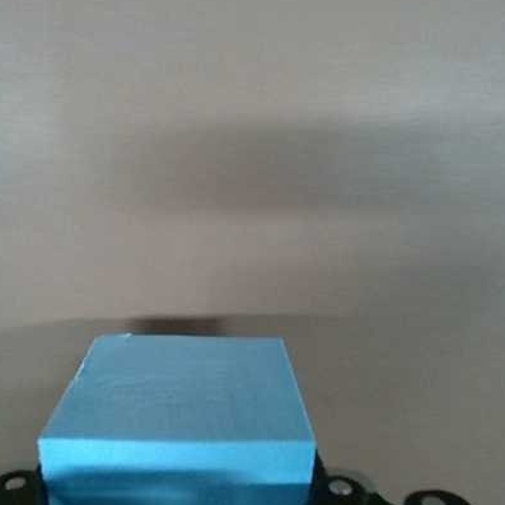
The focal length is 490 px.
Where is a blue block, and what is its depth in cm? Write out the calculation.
Position in the image: (178, 440)
Opposite edges: (40, 452), (314, 452)
Apparent size = 314 - 40 = 274 px
Actual size ≈ 6.2 cm
Distance = focal length × actual size / apparent size = 490 × 6.2 / 274 = 11.1 cm
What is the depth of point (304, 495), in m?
0.116
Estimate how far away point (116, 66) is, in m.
0.165
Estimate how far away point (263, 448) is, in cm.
11.2
